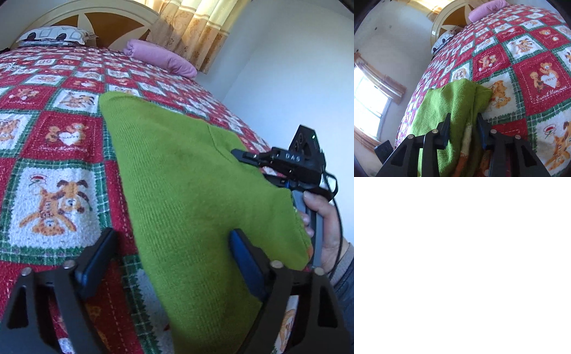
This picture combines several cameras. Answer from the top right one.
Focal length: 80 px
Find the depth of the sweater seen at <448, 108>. 12.9 cm.
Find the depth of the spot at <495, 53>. 17.0 cm.
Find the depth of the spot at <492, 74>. 14.6 cm.
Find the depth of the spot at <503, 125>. 8.8 cm.
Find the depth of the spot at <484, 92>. 12.3 cm.
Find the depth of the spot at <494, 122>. 9.9 cm.
